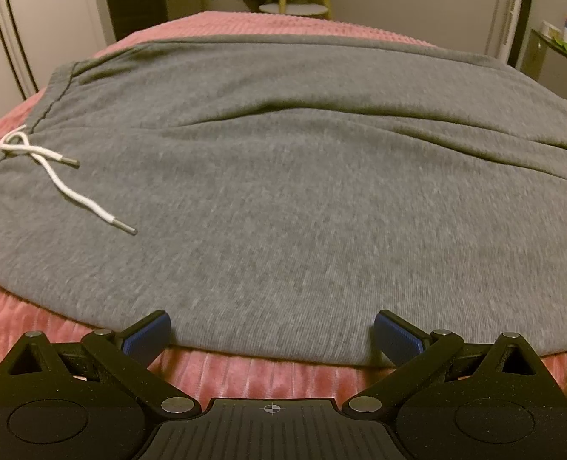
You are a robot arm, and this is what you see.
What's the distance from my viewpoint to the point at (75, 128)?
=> It's roughly 28.2 centimetres from the lens.
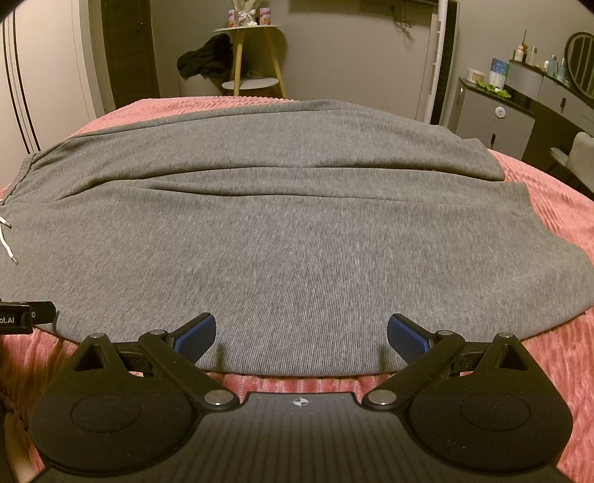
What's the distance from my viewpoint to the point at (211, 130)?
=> It's roughly 43.3 centimetres from the lens.
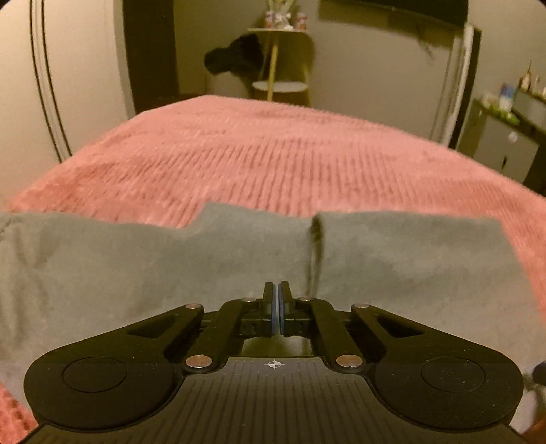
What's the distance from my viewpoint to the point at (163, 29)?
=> It's roughly 173.1 centimetres from the lens.
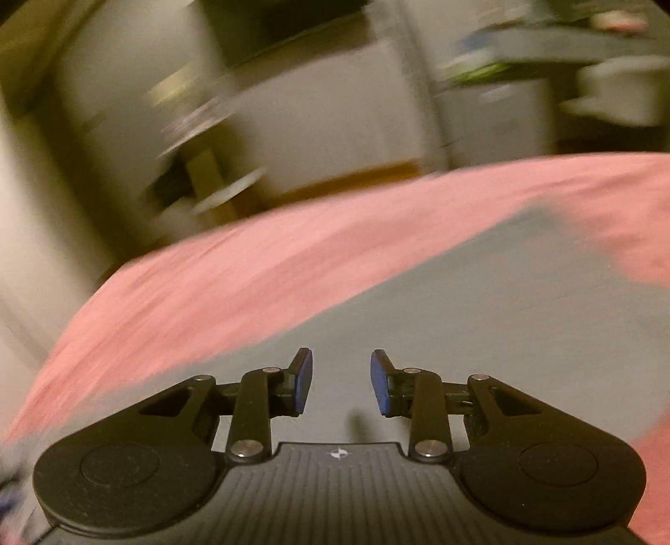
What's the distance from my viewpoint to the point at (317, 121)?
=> It's roughly 165.0 centimetres from the lens.
